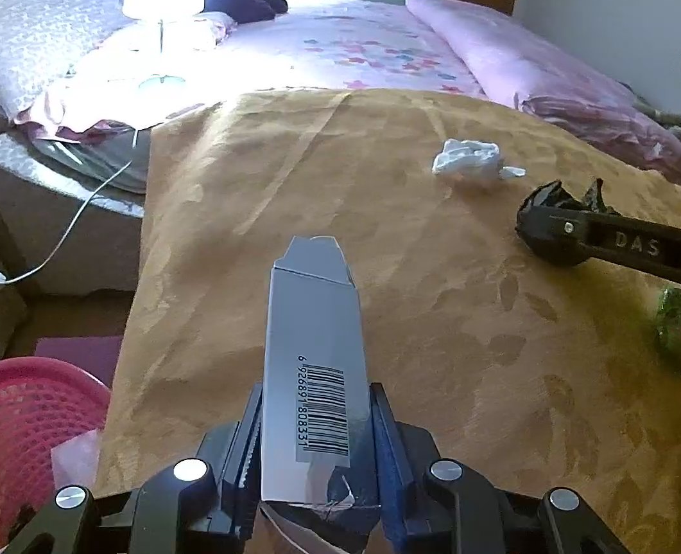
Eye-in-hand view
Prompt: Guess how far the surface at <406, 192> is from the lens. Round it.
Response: ~0.25 m

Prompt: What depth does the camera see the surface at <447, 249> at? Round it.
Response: ~0.22 m

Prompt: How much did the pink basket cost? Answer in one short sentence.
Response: The photo can't tell us the basket's price.

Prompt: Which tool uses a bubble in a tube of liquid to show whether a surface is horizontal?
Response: A spirit level

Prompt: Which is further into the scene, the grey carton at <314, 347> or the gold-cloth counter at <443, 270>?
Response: The gold-cloth counter

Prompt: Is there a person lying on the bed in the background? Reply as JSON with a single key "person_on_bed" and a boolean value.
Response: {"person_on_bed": false}

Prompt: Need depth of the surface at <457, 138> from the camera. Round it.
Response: ~0.32 m

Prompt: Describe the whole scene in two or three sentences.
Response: A black gripper holds an open carton with a barcode above a surface covered in golden-brown cloth with a leaf pattern. A crumpled white item and a dark object with the letters DAS on its handle-like part lie on the cloth. Behind it are a bed with pink floral bedding and a bright lamp, and a pink basket stands at the lower left.

